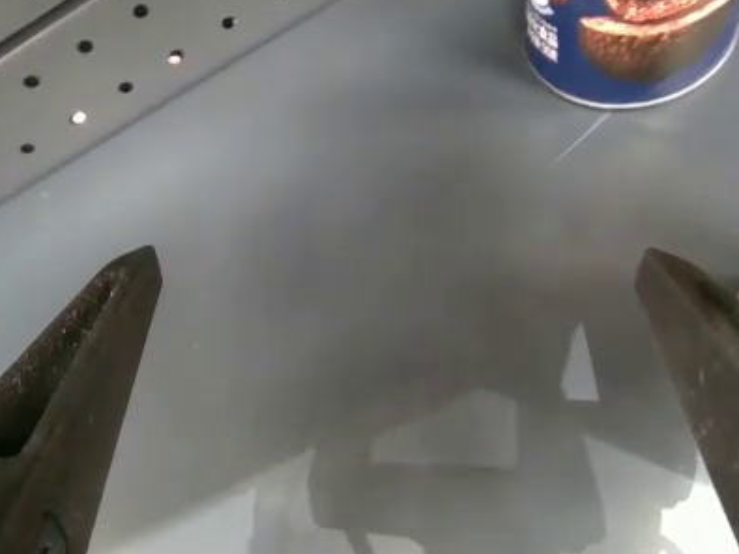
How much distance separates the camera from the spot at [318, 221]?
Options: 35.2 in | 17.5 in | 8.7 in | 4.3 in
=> 8.7 in
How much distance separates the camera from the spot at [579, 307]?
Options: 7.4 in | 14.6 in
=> 7.4 in
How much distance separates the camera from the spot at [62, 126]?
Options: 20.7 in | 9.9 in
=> 9.9 in
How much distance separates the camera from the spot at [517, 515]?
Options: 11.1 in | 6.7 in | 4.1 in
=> 6.7 in
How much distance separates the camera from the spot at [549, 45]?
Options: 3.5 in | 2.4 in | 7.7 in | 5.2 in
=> 7.7 in
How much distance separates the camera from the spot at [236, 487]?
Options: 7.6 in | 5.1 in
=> 7.6 in
